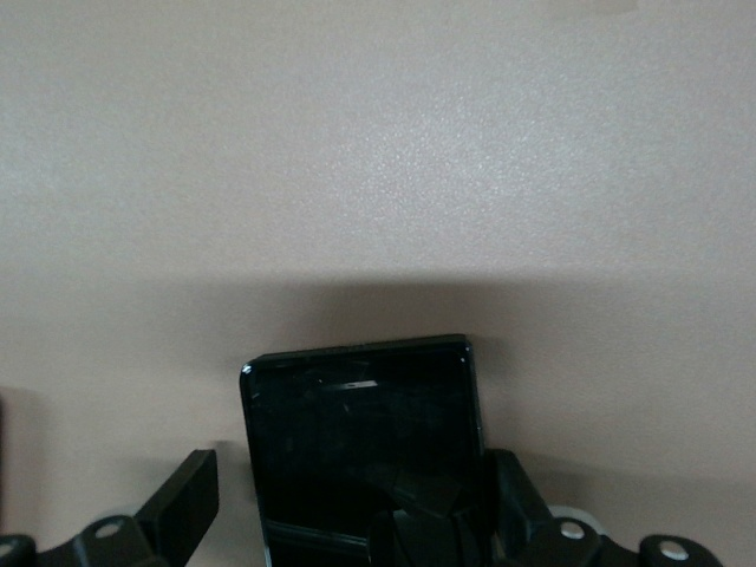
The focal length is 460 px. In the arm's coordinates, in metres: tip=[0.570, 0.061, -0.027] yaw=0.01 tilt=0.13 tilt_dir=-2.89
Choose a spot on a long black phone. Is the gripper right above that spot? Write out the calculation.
Long black phone: pixel (360, 449)
Where the gripper would land: (352, 461)
Offset right in the picture ≈ 0.009 m
Offset up in the picture ≈ 0.020 m
Picture right, in the arm's axes = (cos(yaw), sin(yaw)) = (cos(0.01), sin(0.01)) = (1.000, 0.010)
Picture up, in the arm's axes = (-sin(yaw), cos(yaw)) = (-0.010, 1.000)
Move = offset right × picture right + offset up × picture up = 0.009 × (1.000, 0.010) + 0.020 × (-0.010, 1.000) = (0.009, 0.020) m
Target = tip + move = (0.570, 0.061) + (0.009, 0.020) = (0.579, 0.081) m
Distance to move = √(0.009² + 0.020²) = 0.022 m
Lined up (within 0.02 m)? 0.022 ≥ 0.02, so no
